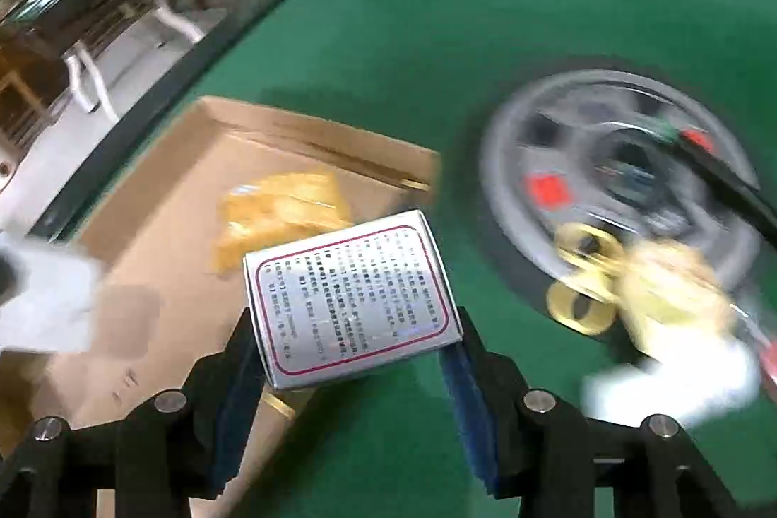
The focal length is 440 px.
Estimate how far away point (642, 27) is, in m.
0.301
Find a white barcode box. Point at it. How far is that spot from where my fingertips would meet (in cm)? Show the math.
Where the fingertips would meet: pixel (356, 329), depth: about 12.9 cm
White barcode box: pixel (352, 301), depth: about 10.6 cm
Ahead = object depth - fingertip depth = 10.6 - 12.9 = -2.3 cm
Right of the fingertips: about -0.1 cm
Down from the fingertips: about -1.4 cm
Total distance = sqrt(ahead^2 + right^2 + down^2) = sqrt((-2.3)^2 + (-0.1)^2 + (-1.4)^2) = 2.7 cm
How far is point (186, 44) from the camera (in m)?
2.093
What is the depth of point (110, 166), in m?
0.364
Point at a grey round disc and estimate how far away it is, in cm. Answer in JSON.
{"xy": [568, 151], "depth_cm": 24.8}
